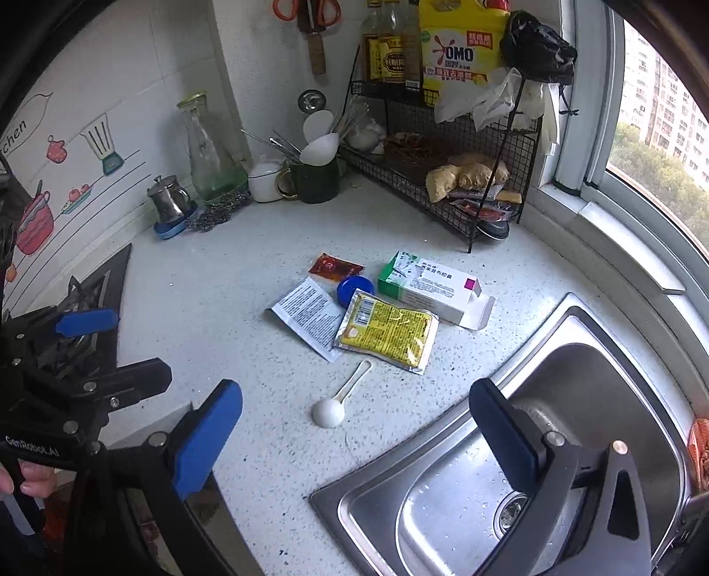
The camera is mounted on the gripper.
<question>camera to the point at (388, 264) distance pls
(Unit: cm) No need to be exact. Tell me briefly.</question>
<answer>33cm from the camera.</answer>
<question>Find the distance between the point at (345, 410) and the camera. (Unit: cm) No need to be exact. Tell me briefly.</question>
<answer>About 24cm from the camera.</answer>
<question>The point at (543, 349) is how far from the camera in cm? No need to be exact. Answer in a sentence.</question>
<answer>It's about 26cm away.</answer>
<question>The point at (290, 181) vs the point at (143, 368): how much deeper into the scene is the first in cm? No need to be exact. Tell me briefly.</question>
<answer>Just about 38cm.</answer>
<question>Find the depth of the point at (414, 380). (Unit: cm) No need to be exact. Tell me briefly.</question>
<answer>Roughly 26cm from the viewpoint.</answer>
